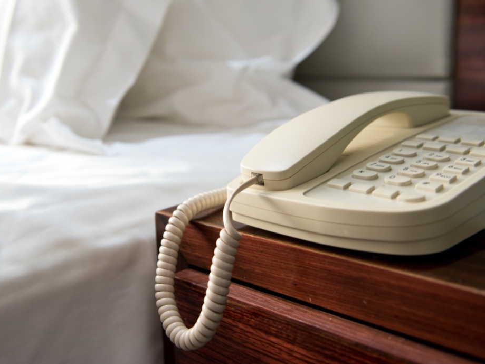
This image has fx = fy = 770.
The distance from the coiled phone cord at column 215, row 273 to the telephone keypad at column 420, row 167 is 14.8 cm.
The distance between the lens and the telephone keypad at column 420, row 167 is 48.9 cm.
